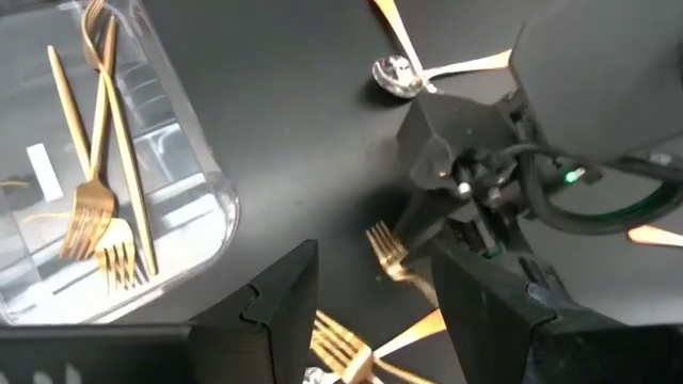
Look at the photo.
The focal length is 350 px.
- Across and up/down, how far is the spoon @ column 397, row 79 from where the TCP is pointing?
- 0.036 m to the right / 0.048 m up.
- Report the gold fork @ column 339, row 348's offset above or below the gripper's aim line in the gripper's own frame.
- 0.146 m down.
- Along the viewing direction, how far away is the gold utensil @ column 387, row 246?
- 0.299 m.
